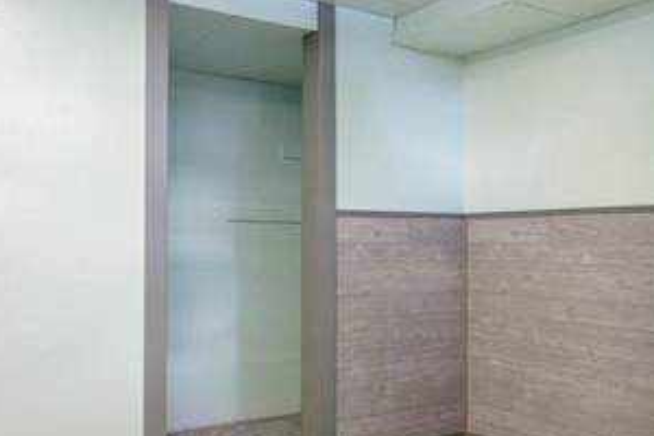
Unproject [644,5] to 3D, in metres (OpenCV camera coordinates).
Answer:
(1.39, -0.93, 2.91)

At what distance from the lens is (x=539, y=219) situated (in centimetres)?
331

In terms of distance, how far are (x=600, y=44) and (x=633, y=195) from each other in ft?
2.39

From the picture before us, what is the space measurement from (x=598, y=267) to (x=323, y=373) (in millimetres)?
1381

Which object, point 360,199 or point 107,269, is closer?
point 107,269

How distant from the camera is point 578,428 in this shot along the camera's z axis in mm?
3086

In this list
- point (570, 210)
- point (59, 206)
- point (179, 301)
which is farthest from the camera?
point (179, 301)

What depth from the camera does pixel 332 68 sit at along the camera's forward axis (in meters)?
3.30

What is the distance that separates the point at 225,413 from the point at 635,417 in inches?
93.1

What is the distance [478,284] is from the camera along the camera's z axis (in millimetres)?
3607

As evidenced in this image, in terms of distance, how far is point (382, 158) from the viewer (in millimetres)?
3459

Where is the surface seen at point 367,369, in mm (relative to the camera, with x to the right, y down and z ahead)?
(201, 774, 3334)

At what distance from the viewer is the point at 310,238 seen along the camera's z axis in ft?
10.7

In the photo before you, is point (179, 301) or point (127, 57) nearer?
point (127, 57)

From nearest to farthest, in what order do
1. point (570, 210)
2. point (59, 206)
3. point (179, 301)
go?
point (59, 206), point (570, 210), point (179, 301)

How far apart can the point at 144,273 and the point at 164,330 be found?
0.26 meters

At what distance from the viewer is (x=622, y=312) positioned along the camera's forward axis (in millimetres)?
2931

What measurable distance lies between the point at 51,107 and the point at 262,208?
6.32 ft

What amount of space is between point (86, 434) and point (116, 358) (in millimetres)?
316

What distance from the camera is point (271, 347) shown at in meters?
4.31

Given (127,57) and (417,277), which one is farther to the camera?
(417,277)

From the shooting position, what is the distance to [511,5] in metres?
2.94

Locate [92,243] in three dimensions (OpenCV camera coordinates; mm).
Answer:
(-961, 103, 2619)
